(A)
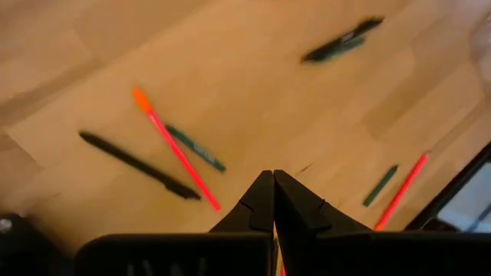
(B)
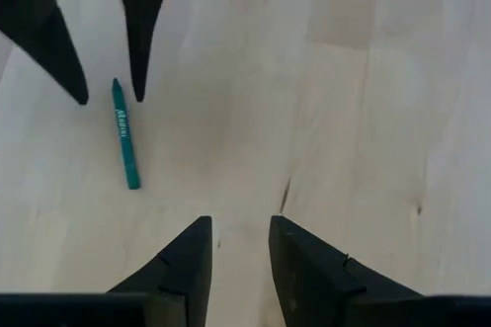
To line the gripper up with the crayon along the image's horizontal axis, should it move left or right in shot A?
Right.
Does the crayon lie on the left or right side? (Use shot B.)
Left.
